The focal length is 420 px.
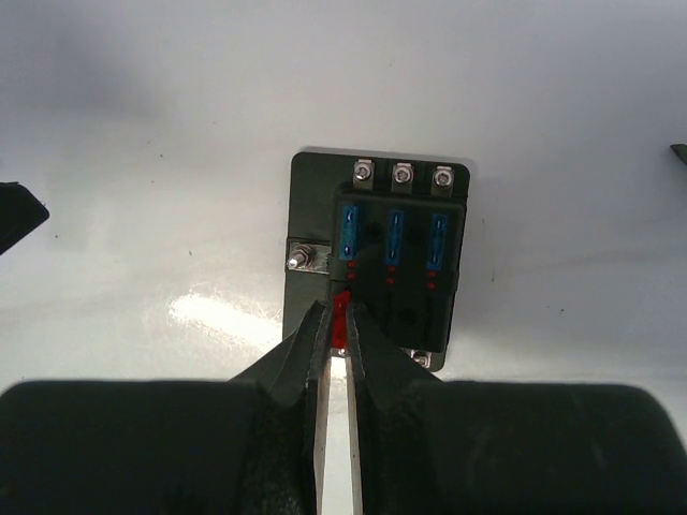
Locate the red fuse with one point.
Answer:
(341,311)

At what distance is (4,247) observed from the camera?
12.2 cm

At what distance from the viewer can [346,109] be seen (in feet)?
0.543

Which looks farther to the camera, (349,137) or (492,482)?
(349,137)

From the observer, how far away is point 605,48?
145 mm

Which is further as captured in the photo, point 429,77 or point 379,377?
point 429,77

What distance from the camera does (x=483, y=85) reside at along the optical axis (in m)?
0.154

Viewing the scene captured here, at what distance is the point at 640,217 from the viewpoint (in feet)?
0.502

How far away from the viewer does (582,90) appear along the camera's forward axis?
0.487 ft

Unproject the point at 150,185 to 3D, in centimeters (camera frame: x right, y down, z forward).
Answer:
(-8.8, -3.4, 18.8)

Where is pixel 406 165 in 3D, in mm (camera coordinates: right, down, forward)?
(22, -35, 157)

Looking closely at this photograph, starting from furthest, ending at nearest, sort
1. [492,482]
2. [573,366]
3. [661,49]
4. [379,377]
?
[573,366] → [661,49] → [379,377] → [492,482]

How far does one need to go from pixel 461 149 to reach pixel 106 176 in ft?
0.514

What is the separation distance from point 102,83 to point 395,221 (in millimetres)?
145

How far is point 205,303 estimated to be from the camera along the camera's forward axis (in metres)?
0.194

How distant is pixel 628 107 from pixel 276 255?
0.473 ft

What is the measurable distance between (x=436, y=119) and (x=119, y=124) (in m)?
0.137

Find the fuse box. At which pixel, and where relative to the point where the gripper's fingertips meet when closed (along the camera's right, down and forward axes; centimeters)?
(392,252), offset (2.2, -2.1, 0.1)

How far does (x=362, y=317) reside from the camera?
12.3cm
